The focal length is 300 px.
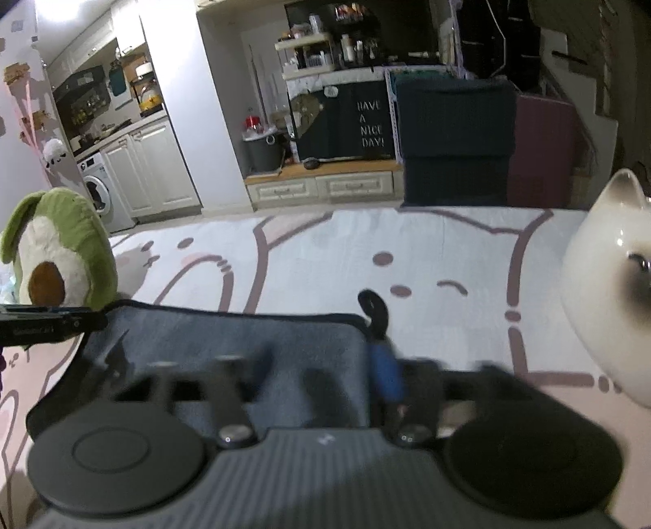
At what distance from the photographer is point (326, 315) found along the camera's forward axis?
0.234 m

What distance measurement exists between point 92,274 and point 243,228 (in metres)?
0.198

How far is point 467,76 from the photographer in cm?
120.9

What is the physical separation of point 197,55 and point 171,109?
0.433m

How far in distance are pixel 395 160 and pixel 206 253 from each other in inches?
65.70

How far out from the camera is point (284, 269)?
29.2 centimetres

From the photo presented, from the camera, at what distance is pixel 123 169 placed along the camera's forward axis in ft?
6.682

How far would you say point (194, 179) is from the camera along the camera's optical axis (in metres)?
2.002

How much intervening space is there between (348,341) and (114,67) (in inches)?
127.77

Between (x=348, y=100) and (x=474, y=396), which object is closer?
(x=474, y=396)

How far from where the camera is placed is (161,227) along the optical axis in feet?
7.384

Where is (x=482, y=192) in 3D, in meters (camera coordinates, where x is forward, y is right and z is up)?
(0.889, 0.527, 0.280)

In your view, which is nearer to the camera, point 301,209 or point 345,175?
point 345,175

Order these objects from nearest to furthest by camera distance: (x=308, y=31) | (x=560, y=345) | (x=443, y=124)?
(x=560, y=345)
(x=443, y=124)
(x=308, y=31)

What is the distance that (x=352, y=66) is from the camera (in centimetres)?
143.0

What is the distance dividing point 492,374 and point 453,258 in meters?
0.200

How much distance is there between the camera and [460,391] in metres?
0.073

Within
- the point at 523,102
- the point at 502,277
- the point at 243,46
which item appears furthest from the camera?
the point at 243,46

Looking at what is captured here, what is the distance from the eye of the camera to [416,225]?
0.310 metres

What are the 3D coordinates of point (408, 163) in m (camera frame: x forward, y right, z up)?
(0.865, 0.258, 0.347)

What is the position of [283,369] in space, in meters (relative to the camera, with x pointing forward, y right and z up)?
(0.197, -0.028, -0.063)

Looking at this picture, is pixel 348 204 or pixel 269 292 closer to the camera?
pixel 269 292

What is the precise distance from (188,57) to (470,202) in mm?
1800
